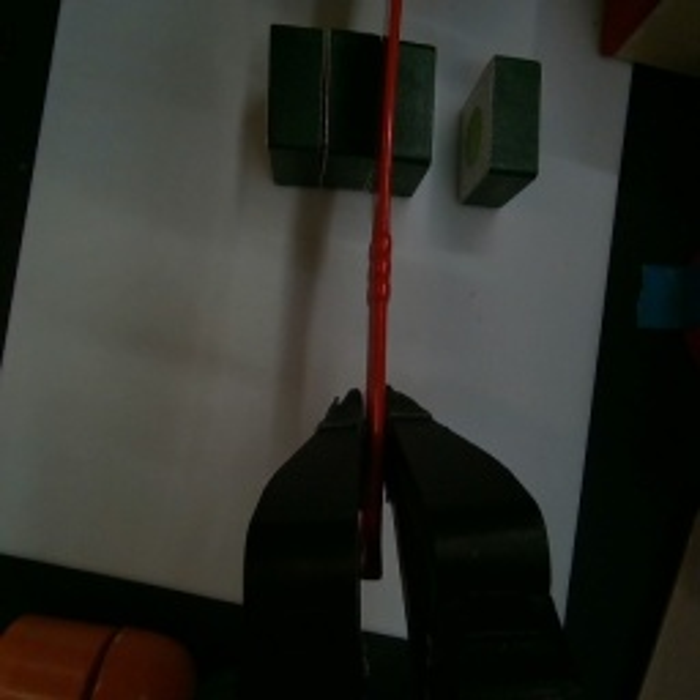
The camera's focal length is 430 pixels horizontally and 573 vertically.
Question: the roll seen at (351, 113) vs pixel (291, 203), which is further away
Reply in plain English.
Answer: Comparing the roll seen at (351, 113) with pixel (291, 203), the object at greater depth is pixel (291, 203).

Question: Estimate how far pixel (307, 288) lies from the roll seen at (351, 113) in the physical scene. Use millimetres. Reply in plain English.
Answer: The distance separating the roll seen at (351, 113) and pixel (307, 288) is roughly 66 mm.

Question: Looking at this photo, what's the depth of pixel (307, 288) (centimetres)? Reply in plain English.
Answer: The depth of pixel (307, 288) is 21.1 cm.

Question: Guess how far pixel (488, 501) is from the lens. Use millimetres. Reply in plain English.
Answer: Pixel (488, 501) appears at a camera distance of 76 mm.

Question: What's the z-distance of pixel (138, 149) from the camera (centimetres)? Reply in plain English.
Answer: Measured from the camera, pixel (138, 149) is 20.7 cm away.

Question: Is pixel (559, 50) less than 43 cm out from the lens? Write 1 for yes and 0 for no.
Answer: 1

